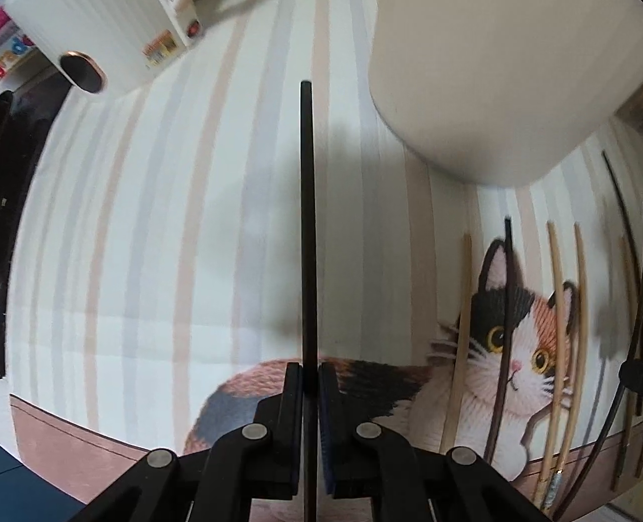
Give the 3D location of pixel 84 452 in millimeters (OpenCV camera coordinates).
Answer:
(-187, 146, 148)

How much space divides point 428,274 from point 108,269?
8.51 inches

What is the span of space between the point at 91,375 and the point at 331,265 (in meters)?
0.19

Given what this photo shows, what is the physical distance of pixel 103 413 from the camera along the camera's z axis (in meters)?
0.16

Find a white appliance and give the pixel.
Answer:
(105, 16)

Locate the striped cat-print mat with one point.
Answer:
(145, 231)

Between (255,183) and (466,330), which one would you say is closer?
(466,330)

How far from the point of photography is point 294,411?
7.9cm

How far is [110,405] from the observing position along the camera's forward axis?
0.16m

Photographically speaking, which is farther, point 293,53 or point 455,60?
point 293,53

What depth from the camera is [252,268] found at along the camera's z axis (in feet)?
0.58

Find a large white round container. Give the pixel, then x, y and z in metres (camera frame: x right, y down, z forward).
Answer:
(496,66), at (0.066, -0.075, 0.084)

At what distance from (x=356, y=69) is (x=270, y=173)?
0.393ft

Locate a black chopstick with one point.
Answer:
[308,231]

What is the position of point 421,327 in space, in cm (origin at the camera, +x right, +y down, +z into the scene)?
(5.8, 3.7, 16.5)

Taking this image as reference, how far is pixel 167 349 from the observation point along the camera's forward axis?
0.547 feet

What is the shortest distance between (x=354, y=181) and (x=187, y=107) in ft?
0.50

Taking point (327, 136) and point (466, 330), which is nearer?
point (466, 330)

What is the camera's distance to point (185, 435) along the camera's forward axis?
154 millimetres

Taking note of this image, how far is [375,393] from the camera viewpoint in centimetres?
15.7

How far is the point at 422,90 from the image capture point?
127 millimetres
